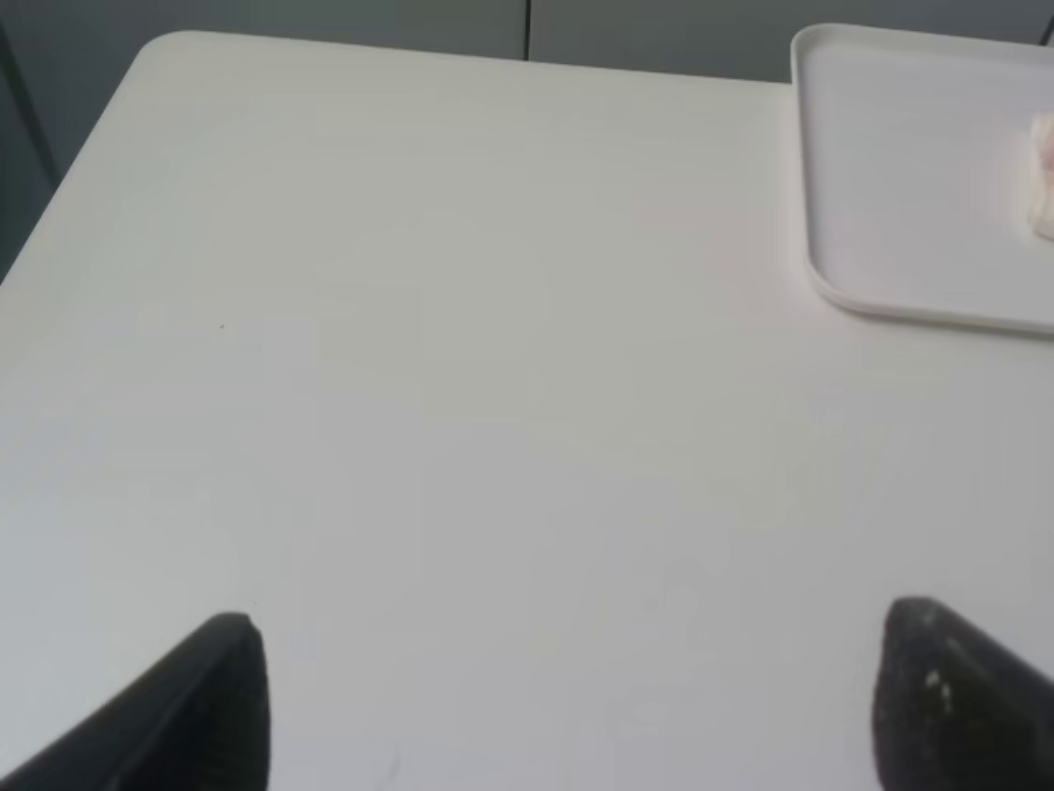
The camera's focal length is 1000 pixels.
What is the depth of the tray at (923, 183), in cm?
59.8
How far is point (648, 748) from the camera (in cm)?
37.2
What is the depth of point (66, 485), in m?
0.426
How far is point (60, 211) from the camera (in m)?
0.533
